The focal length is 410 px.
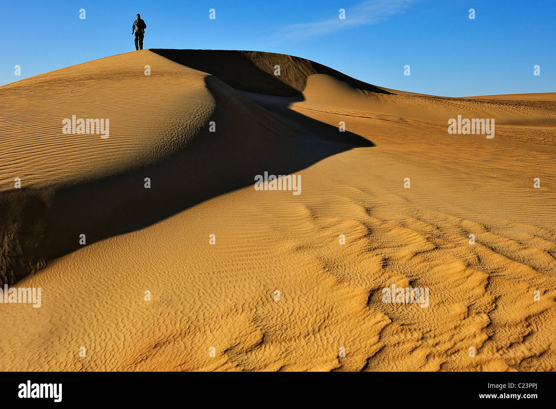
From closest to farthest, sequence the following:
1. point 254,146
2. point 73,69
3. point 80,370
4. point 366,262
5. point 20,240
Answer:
point 80,370 → point 366,262 → point 20,240 → point 254,146 → point 73,69

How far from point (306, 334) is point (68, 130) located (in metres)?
6.56

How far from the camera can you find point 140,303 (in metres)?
4.43

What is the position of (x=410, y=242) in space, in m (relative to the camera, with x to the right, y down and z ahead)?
(1.63, 0.47, 5.01)

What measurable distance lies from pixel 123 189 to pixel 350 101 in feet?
80.6

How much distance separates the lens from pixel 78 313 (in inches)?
175

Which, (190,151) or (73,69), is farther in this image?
(73,69)

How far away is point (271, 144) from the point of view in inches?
419

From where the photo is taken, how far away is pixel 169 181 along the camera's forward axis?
746 cm

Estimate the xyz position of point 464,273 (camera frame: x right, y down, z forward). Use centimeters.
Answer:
(192, 71, 422)

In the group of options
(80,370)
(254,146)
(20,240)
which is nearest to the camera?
(80,370)

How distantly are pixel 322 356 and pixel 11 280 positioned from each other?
4.16 metres

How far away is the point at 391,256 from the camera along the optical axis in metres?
4.69

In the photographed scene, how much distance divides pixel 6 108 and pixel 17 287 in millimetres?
5808

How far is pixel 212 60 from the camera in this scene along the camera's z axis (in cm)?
3064

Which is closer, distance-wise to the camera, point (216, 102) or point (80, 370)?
point (80, 370)

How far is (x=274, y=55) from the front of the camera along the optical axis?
3317 cm

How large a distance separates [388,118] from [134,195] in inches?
588

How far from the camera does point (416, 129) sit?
15795mm

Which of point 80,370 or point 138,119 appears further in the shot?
point 138,119

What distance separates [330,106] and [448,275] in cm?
2273

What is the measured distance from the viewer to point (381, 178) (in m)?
8.27

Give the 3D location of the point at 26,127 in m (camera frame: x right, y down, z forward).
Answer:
(-4.85, -1.48, 7.84)
